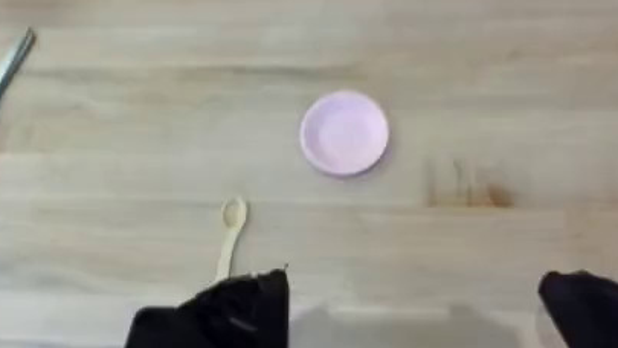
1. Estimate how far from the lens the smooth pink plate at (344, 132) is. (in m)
0.497
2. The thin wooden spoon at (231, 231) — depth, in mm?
498
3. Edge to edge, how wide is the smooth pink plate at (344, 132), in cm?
8.0
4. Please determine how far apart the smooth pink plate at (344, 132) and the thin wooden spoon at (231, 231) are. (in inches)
5.3
